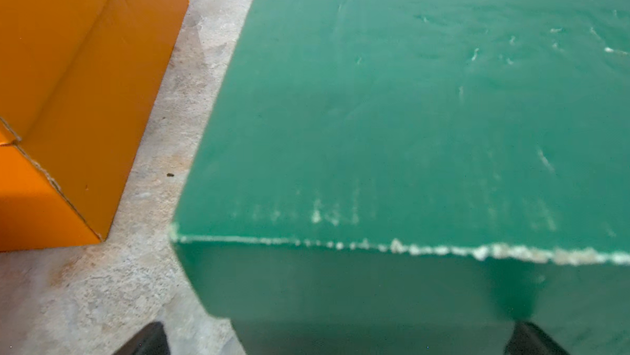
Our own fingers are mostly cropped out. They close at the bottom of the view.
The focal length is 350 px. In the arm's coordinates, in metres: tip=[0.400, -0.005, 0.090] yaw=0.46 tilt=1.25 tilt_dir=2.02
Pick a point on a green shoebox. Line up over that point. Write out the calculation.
Green shoebox: at (521, 44)
Where the gripper would land: (350, 342)
Error right in the picture: about 0.054 m
Error up in the picture: about 0.074 m
Picture right, in the arm's axes = (cos(yaw), sin(yaw)) = (cos(0.46), sin(0.46)) = (0.896, 0.444)
Picture up, in the arm's axes = (-sin(yaw), cos(yaw)) = (-0.444, 0.896)
Move = error right * picture right + error up * picture up = 0.054 * (0.896, 0.444) + 0.074 * (-0.444, 0.896) = (0.016, 0.090) m
New position = tip + move = (0.400, -0.005) + (0.016, 0.090) = (0.416, 0.085) m
Distance to move = sqrt(0.016^2 + 0.090^2) = 0.091 m
Lined up before moving (within 0.02 m)? 0.091 >= 0.02, so no
